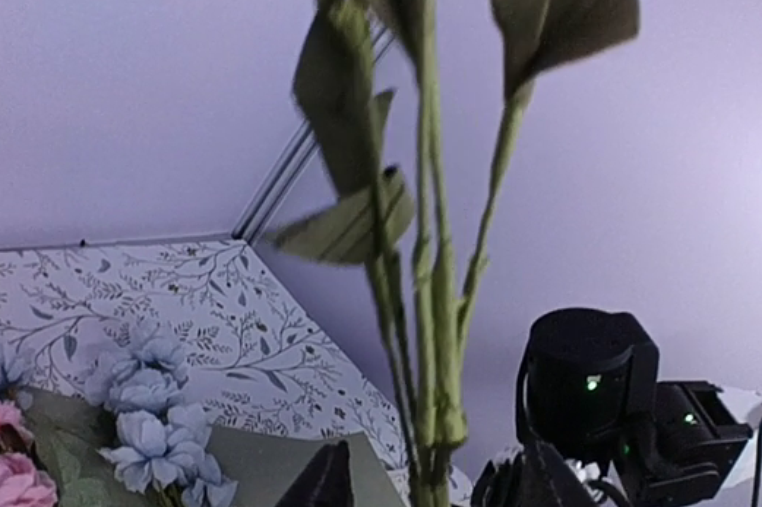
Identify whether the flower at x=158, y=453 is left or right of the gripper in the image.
Left.
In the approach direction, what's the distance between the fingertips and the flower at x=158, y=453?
5.1 inches.
